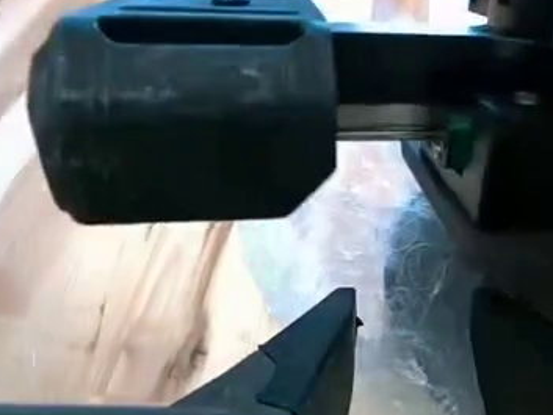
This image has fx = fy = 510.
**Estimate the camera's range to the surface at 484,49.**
8.1 cm

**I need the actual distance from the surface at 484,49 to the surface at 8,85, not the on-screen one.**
35.6 cm

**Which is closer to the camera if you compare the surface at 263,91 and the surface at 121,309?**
the surface at 263,91

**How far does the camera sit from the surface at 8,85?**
36.7 cm

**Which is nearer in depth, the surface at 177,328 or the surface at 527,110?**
the surface at 527,110

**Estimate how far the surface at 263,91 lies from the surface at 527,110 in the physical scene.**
4.4 cm

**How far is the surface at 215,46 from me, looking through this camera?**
6.9 cm

